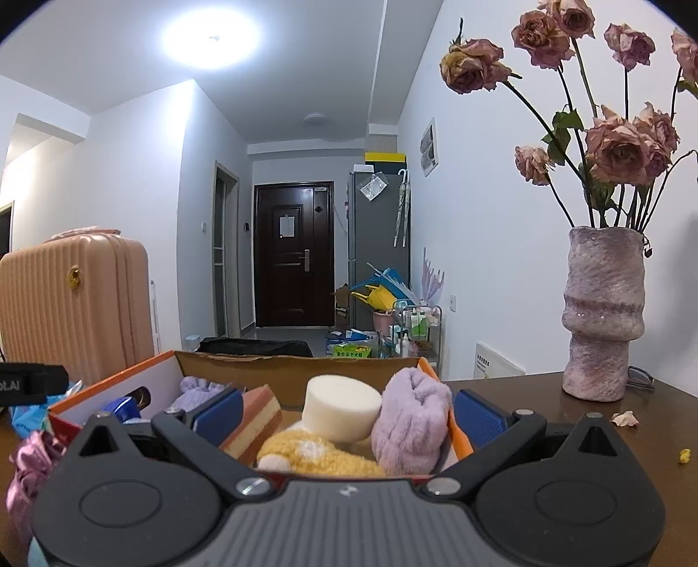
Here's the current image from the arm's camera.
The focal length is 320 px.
What distance is the surface at (510, 333) from the camera at?
(1) 0.7 metres (2) 1.1 metres
(2)
distance camera the surface at (400, 367)
(1) 0.2 metres (2) 1.0 metres (3) 0.4 metres (4) 0.6 metres
(3)
What depth does the camera see the surface at (472, 207) at?
(1) 2.5 metres (2) 1.4 metres
(2)
farther from camera: the surface at (108, 111) or the surface at (289, 213)?
(1) the surface at (289, 213) (2) the surface at (108, 111)
(1)
Need depth of the surface at (156, 179) from the camera.
(1) 2.3 metres (2) 3.9 metres
(1)
Now find how far the surface at (400, 367) is from the surface at (472, 207).
(1) 0.6 metres (2) 1.3 metres (3) 0.9 metres
(2)
